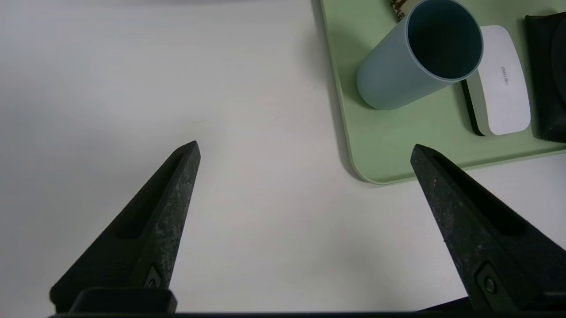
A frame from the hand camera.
the spot at (188,233)/the spot at (466,179) closer to camera: The spot at (466,179)
the spot at (281,149) depth value: 30.0 centimeters
the spot at (238,109) → the spot at (308,253) length: 16.5 centimeters
the spot at (308,253) depth value: 29.3 centimeters
depth to the spot at (238,109): 29.7 centimeters
direct distance the spot at (376,244)–the spot at (466,179): 22.8 centimeters
depth to the spot at (52,99): 26.7 centimeters
